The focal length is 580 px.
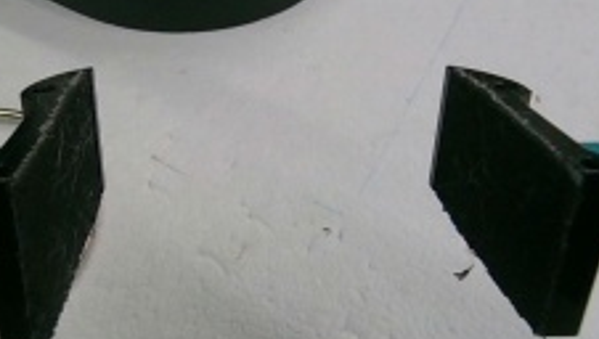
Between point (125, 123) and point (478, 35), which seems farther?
point (478, 35)

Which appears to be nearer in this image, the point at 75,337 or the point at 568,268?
the point at 568,268

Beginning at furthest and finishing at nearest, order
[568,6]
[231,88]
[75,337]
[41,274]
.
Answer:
[568,6] → [231,88] → [75,337] → [41,274]

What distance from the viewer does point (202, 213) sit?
175 millimetres

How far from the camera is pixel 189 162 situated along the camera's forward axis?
18.7 cm

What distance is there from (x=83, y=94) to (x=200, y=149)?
0.095 m

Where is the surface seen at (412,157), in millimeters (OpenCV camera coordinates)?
(37, -4, 199)

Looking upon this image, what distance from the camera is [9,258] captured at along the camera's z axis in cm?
7.4

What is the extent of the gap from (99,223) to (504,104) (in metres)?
0.123

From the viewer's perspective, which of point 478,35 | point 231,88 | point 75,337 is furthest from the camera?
point 478,35

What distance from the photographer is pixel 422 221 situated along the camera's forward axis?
18.3 cm

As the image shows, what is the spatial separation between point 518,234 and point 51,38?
194 mm

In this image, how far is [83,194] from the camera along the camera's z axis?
0.094 metres

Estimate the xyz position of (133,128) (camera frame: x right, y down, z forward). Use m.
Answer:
(-0.058, -0.014, 0.193)

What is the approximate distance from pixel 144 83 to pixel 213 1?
1.66 inches

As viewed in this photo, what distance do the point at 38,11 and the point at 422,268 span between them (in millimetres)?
181

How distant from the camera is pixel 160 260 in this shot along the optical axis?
16.4 centimetres

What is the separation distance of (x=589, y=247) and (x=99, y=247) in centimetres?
12.8

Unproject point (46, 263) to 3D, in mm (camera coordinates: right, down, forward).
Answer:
(-37, 14, 81)

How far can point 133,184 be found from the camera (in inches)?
7.06

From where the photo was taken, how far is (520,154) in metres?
0.086

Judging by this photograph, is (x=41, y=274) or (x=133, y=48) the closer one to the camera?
(x=41, y=274)

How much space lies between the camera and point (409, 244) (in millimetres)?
177
